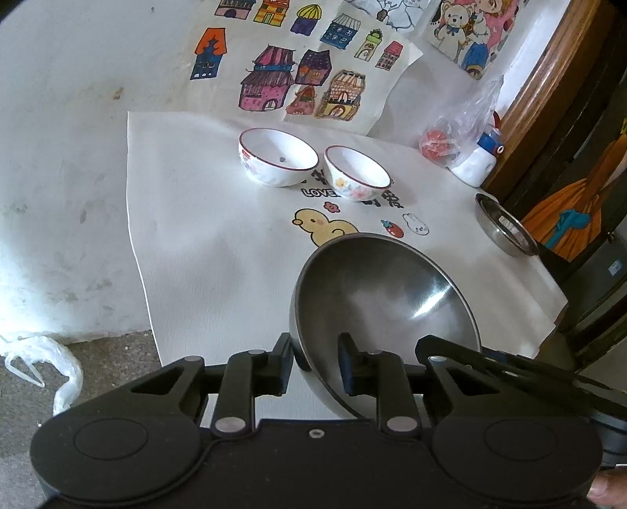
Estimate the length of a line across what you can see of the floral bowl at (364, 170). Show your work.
Actual size ≈ 7.7 cm
Edge pixels: (324, 157), (381, 193)
Size in the image = √((381 - 324)² + (193 - 157)²) = 67 px
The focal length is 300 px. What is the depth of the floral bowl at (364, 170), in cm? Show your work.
Distance = focal length · actual size / size in the image = 300 · 7.7 / 67 = 34.5 cm
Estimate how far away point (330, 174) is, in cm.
32.8
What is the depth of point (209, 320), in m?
0.183
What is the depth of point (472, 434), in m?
0.051
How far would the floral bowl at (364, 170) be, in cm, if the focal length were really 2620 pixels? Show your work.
Distance = focal length · actual size / size in the image = 2620 · 7.7 / 67 = 301.1 cm
